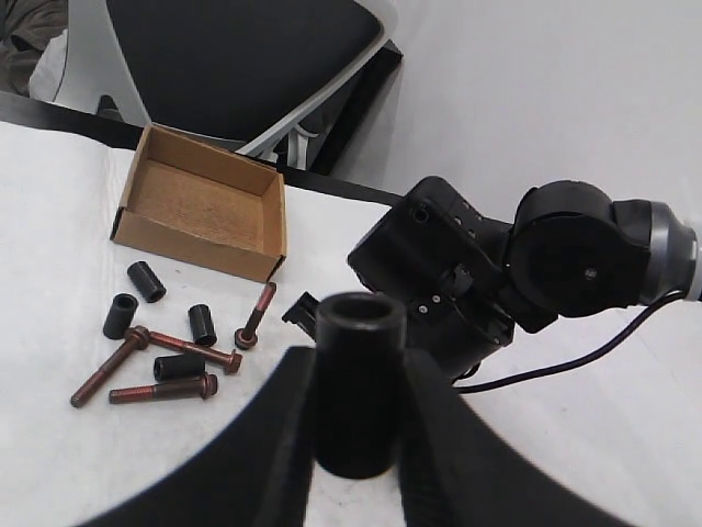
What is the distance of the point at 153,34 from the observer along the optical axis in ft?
2.360

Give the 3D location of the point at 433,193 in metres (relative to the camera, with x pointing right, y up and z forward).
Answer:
(0.049, 0.028, 0.322)

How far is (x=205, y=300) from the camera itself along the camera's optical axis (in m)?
0.481

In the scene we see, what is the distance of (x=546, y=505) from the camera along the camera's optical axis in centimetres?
6.3

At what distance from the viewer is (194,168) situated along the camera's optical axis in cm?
60.6

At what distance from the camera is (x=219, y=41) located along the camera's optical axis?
0.766 m

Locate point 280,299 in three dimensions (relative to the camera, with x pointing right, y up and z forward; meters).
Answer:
(-0.070, -0.058, 0.530)

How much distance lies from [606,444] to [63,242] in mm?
584

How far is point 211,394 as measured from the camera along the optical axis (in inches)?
15.88

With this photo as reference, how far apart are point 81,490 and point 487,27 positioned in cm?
120.5

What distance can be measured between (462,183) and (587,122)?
0.343m

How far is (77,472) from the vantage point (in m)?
0.328

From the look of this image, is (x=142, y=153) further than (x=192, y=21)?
No

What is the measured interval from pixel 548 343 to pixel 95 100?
695mm

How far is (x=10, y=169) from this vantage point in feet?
1.600

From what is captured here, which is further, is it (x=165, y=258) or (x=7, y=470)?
(x=165, y=258)

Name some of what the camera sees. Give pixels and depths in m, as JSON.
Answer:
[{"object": "upright black sleeve", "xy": [359, 422], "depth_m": 0.107}]

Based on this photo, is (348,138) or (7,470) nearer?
(7,470)
